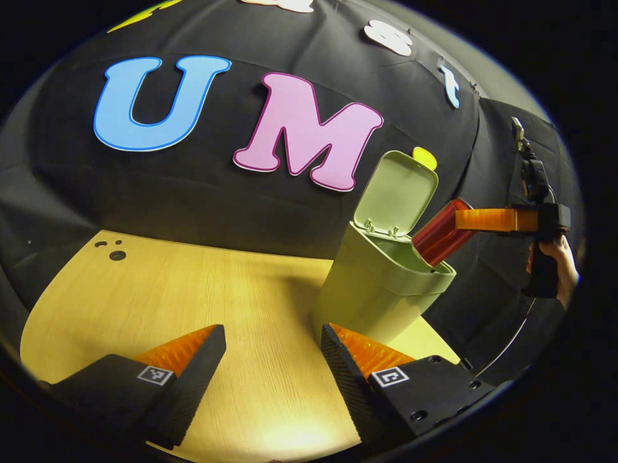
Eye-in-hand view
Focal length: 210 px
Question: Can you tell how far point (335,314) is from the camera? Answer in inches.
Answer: 15.6 in.

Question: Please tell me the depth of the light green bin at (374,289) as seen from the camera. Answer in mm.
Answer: 317 mm.

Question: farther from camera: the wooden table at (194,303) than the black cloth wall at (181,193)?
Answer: No.

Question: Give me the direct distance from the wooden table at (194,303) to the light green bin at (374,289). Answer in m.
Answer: 0.382 m.

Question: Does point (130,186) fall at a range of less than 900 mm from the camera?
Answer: Yes.

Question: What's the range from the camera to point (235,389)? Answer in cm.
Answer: 23.6 cm.

